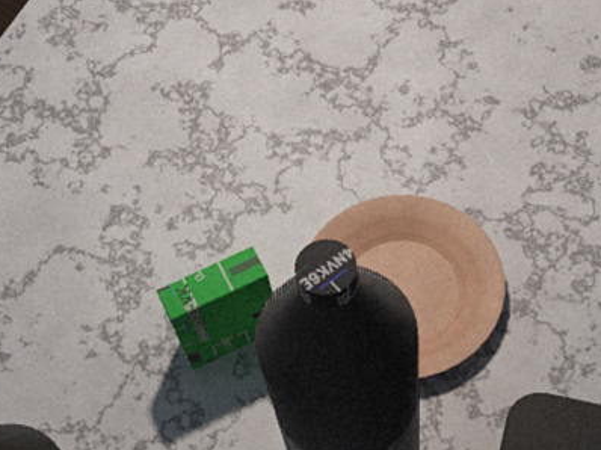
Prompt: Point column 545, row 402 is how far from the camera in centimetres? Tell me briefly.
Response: Estimated at 82.3 centimeters.

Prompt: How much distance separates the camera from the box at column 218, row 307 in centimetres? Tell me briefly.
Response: Maybe 81.3 centimeters.

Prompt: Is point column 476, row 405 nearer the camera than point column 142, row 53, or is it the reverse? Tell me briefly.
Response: The closer one is point column 476, row 405.

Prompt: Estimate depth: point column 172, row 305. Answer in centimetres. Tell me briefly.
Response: Looks like 80.3 centimeters.

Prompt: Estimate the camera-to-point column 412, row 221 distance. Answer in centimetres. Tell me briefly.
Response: The depth is 90.8 centimeters.

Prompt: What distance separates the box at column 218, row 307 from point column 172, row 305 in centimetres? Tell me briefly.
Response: About 3.2 centimeters.

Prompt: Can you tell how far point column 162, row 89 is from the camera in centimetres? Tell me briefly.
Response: Somewhere near 100.8 centimeters.

